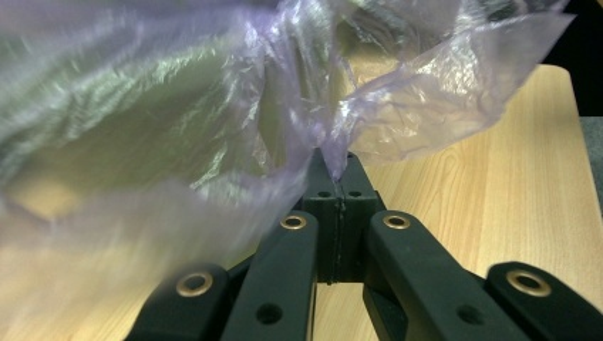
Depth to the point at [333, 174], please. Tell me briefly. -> The depth is 103 mm.
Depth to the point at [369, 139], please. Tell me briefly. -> The depth is 155 mm.
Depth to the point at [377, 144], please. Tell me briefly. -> The depth is 159 mm.
